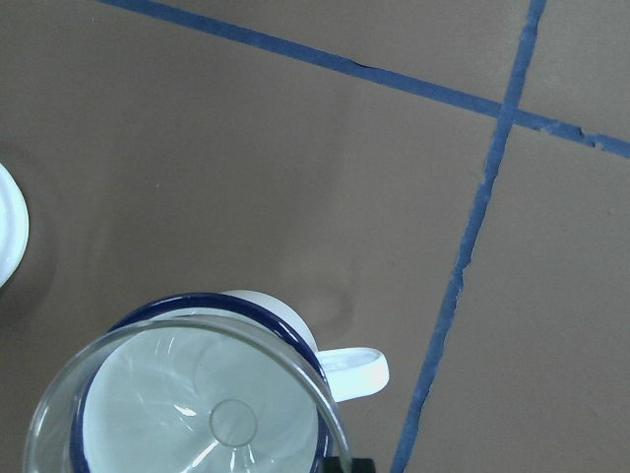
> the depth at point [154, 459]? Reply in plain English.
In this image, the depth of point [154, 459] is roughly 198 millimeters.
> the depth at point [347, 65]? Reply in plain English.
In this image, the depth of point [347, 65] is roughly 291 millimeters.
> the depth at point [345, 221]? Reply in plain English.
In this image, the depth of point [345, 221] is roughly 289 millimeters.
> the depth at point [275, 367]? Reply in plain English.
In this image, the depth of point [275, 367] is roughly 194 millimeters.
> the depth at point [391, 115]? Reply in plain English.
In this image, the depth of point [391, 115] is roughly 290 millimeters.
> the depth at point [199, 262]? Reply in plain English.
In this image, the depth of point [199, 262] is roughly 291 millimeters.
